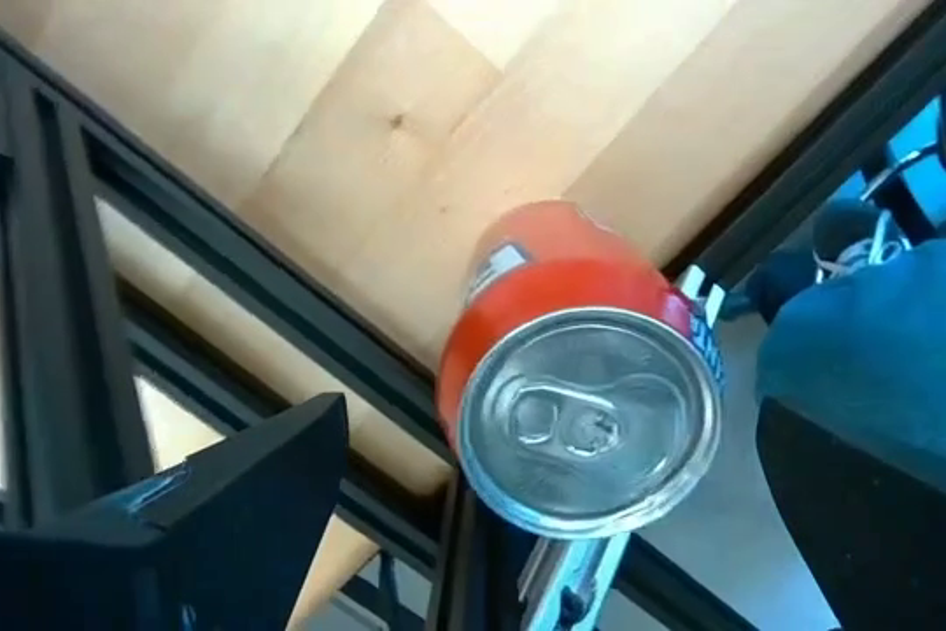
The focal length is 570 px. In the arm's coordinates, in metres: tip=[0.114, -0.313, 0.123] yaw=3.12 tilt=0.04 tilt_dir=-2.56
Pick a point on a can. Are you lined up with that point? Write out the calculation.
Can: pixel (578, 374)
Going straight down, the gripper lands at: (531, 408)
Gap right in the picture ≈ 0.009 m
Gap up in the picture ≈ 0.008 m
Picture right, in the arm's axes = (cos(yaw), sin(yaw)) = (cos(3.12), sin(3.12)) = (-1.000, 0.022)
Picture up, in the arm's axes = (-sin(yaw), cos(yaw)) = (-0.022, -1.000)
Move = gap right × picture right + gap up × picture up = 0.009 × (-1.000, 0.022) + 0.008 × (-0.022, -1.000) = (-0.009, -0.008) m
Goal = tip + move = (0.114, -0.313) + (-0.009, -0.008) = (0.105, -0.321) m
Distance to move = √((-0.009)² + (-0.008)²) = 0.012 m
Lined up (within 0.02 m)? 0.012 < 0.02, so yes
